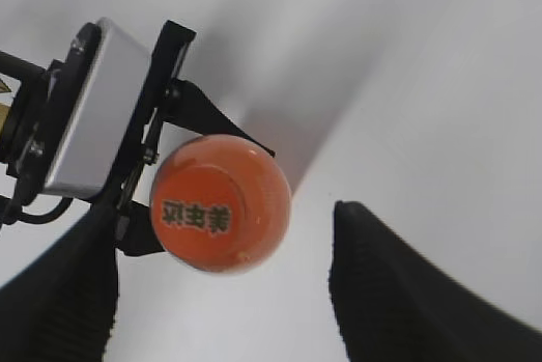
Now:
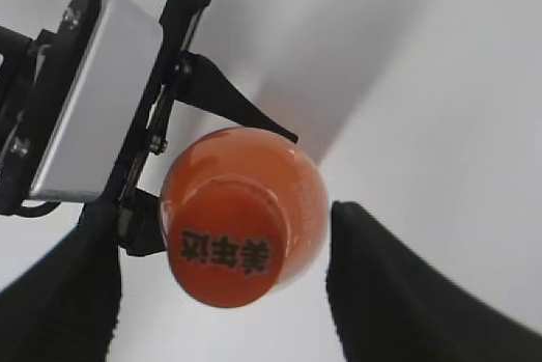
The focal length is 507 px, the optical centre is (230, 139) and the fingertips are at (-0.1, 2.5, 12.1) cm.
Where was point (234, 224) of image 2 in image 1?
[203, 194]
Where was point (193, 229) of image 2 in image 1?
[171, 200]
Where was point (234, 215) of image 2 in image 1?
[204, 186]
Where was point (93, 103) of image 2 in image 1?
[95, 111]
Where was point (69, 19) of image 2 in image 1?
[76, 46]
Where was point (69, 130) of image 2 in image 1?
[77, 133]
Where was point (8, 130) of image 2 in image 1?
[25, 140]
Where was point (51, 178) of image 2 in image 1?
[61, 174]
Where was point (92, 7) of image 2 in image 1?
[94, 37]
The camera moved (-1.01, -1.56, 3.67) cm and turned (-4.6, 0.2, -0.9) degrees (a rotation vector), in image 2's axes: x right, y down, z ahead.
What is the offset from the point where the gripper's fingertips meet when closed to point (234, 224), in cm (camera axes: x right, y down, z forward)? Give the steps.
Same point in image 1: (203, 194)
Lens distortion: small
Without the rotation = (203, 194) rotated by (4.6, -0.2, 0.9) degrees = (201, 153)
Shift in y = 153 - 224 = -71 px
Pixels from centre = 153 - 139 = 14 px
Depth = (focal length * move down - pixels from centre * move ahead) / shift = (507 * (-1.56) - 14 * 3.67) / (-71) = (-790.92 - 51.38) / (-71) = -842.3 / (-71) = 11.9 cm
Right of the camera = (x - centre x) * depth / focal length = (234 - 230) * 11.9 / 507 = 0.1 cm
Down from the camera = (y - centre y) * depth / focal length = (224 - 139) * 11.9 / 507 = 2.0 cm
From the fingertips = (right, down, depth) - fingertips = (0.1, 2.0, 11.9) - (-0.1, 2.5, 12.1) = (0.2, -0.5, -0.2) cm
Between the fingers? yes
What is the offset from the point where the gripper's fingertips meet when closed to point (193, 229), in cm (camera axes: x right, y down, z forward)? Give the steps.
Same point in image 1: (171, 200)
Lens distortion: small
Without the rotation = (171, 200) rotated by (4.6, -0.2, 0.9) degrees = (169, 158)
Shift in y = 158 - 229 = -71 px
Pixels from centre = 158 - 139 = 19 px
Depth = (focal length * move down - pixels from centre * move ahead) / shift = (507 * (-1.56) - 19 * 3.67) / (-71) = (-790.92 - 69.73) / (-71) = -860.65 / (-71) = 12.1 cm
Right of the camera = (x - centre x) * depth / focal length = (193 - 230) * 12.1 / 507 = -0.9 cm
Down from the camera = (y - centre y) * depth / focal length = (229 - 139) * 12.1 / 507 = 2.1 cm
From the fingertips = (right, down, depth) - fingertips = (-0.9, 2.1, 12.1) - (-0.1, 2.5, 12.1) = (-0.8, -0.4, 0.0) cm
Between the fingers? yes
